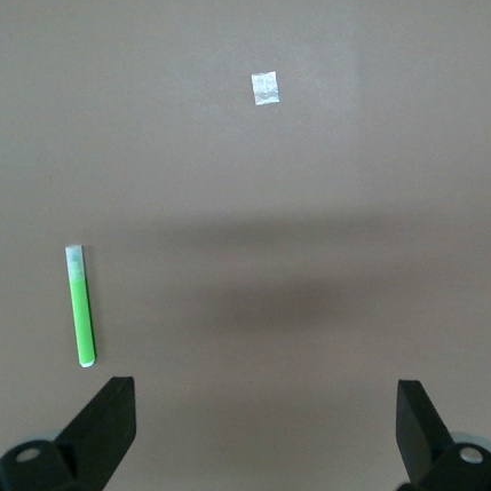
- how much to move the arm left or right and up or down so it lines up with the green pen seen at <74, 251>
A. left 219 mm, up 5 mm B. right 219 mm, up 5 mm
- A. left 219 mm, up 5 mm
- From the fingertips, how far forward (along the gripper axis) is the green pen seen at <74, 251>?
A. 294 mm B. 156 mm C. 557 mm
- A. 294 mm
